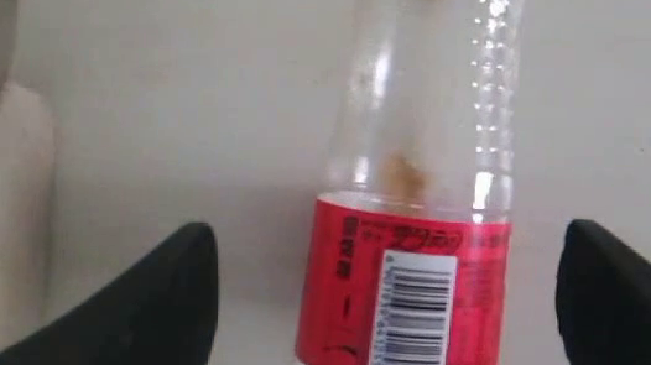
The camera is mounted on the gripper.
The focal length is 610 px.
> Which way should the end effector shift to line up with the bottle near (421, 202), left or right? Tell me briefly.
Right for the bottle near (421, 202).
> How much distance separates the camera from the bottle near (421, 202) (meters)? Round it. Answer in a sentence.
It's roughly 0.22 metres from the lens.
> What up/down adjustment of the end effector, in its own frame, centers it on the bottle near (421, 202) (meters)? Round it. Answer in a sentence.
Go 0.04 metres down.
